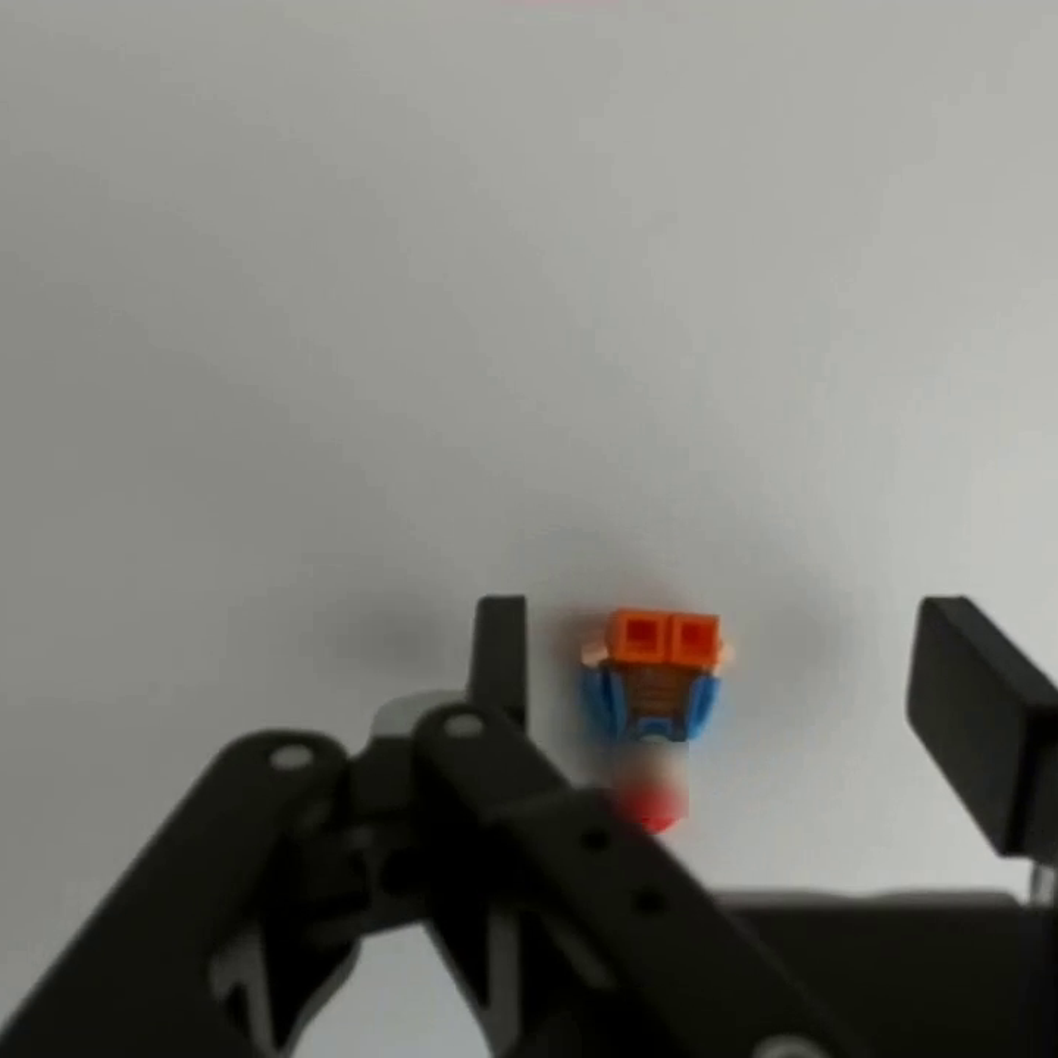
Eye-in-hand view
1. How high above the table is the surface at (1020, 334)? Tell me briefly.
It's 0.0 centimetres up.
